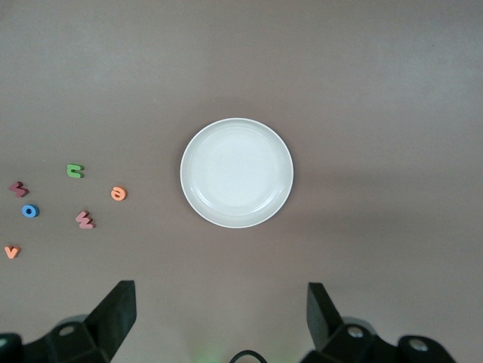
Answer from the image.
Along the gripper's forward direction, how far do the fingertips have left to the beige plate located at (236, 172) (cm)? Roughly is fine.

Around 38 cm.

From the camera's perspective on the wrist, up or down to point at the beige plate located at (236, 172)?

Up.

